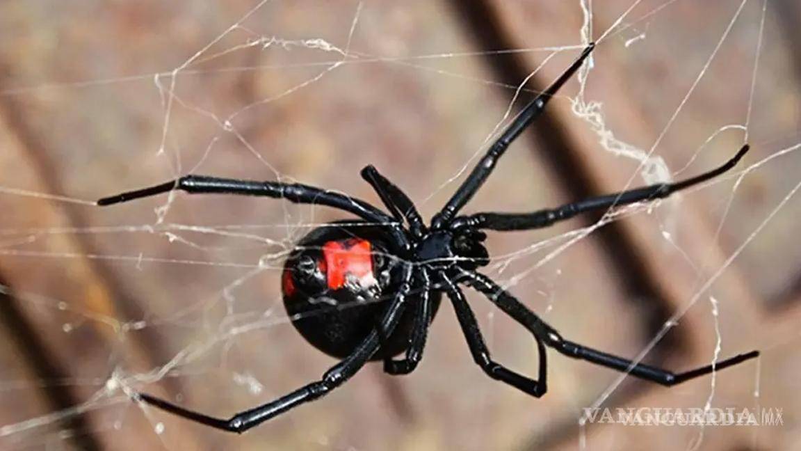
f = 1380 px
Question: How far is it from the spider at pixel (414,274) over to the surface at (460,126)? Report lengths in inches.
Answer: 0.5 inches

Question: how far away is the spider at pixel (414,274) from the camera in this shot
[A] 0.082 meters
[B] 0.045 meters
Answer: [A]

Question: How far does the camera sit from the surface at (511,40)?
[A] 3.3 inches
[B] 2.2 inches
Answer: [A]

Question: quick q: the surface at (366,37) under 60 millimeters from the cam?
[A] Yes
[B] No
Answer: [B]

